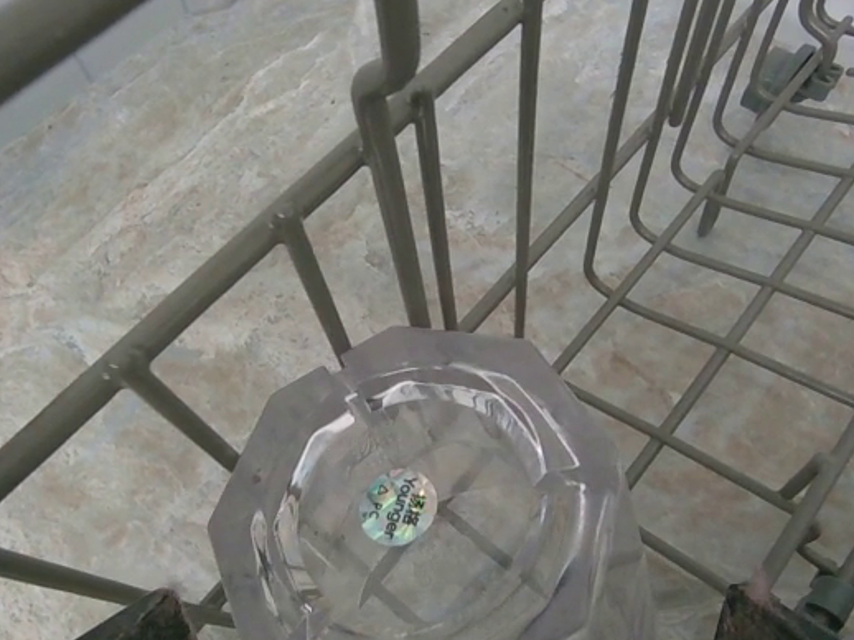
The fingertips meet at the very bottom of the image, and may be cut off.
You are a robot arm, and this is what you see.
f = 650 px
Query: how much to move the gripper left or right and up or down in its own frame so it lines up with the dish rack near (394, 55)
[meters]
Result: left: 0.007 m and up: 0.075 m
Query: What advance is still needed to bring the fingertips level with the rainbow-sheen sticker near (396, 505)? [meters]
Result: 0.015 m
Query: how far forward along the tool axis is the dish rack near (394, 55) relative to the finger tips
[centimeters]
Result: 1.3 cm
